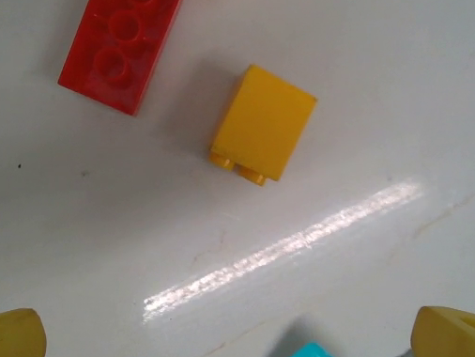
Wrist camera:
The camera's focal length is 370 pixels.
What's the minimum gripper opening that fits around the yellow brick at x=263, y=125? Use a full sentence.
The yellow brick at x=263, y=125 is roughly 3.2 centimeters across.
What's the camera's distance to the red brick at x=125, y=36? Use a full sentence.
The red brick at x=125, y=36 sits 14.6 centimeters from the camera.
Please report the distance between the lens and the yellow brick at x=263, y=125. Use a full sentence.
From where the picture was taken, the yellow brick at x=263, y=125 is about 15.0 centimeters away.
